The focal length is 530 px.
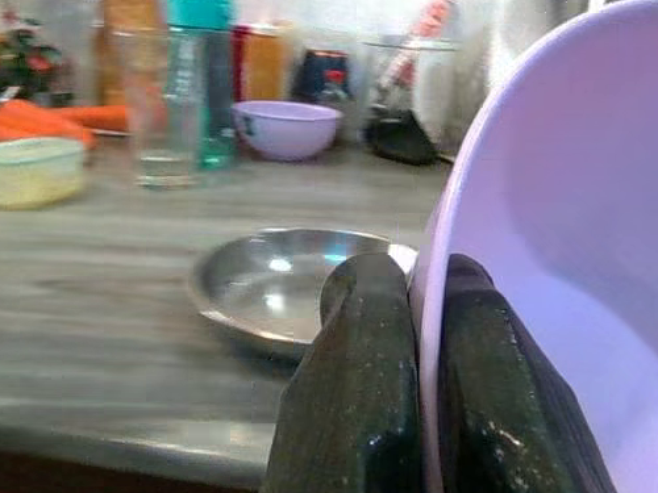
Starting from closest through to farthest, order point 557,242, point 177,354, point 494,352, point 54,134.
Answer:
point 494,352, point 557,242, point 177,354, point 54,134

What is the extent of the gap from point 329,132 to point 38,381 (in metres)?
0.502

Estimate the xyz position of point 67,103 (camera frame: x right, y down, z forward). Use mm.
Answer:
(-386, -212, 806)

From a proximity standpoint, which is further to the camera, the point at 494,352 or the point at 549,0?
the point at 549,0

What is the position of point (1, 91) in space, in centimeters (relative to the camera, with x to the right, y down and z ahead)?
(-43.5, -20.7, 73.1)

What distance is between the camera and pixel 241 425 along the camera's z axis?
0.234m

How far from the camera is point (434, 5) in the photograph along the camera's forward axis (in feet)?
2.536

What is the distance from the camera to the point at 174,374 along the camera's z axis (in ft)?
0.868

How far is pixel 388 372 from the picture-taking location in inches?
2.42

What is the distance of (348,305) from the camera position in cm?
7.2

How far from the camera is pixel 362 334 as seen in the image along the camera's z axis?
0.066 m

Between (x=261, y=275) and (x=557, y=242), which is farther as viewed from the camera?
(x=261, y=275)

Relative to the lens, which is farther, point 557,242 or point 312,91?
point 312,91

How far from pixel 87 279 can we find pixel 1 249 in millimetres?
84

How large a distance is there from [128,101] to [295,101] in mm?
316

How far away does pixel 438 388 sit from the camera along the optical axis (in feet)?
0.216

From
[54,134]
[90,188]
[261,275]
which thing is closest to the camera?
[261,275]

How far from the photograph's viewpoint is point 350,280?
80 mm

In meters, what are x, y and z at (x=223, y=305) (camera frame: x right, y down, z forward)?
(-0.060, 0.033, 0.306)

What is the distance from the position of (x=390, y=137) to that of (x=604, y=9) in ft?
2.217

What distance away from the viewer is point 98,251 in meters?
0.392

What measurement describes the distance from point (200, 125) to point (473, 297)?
521mm

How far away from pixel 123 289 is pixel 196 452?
0.152 m
